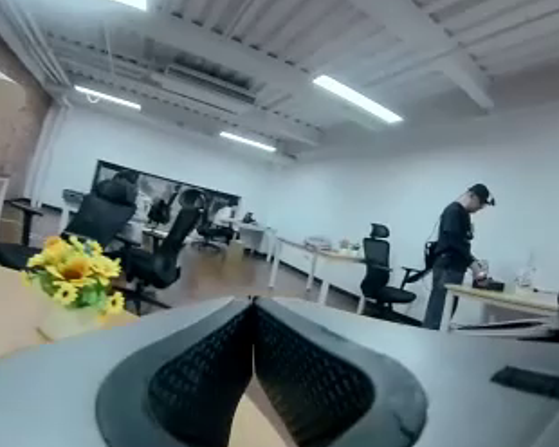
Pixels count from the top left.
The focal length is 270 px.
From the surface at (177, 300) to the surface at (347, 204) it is 3.00 m.
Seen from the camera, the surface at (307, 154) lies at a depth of 5.54 m.
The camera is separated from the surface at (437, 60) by 1.97 m.
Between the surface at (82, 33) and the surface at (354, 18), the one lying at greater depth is the surface at (82, 33).
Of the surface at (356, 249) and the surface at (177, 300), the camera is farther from the surface at (356, 249).
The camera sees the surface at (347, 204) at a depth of 4.49 m.
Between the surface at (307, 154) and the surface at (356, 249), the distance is 2.81 m.
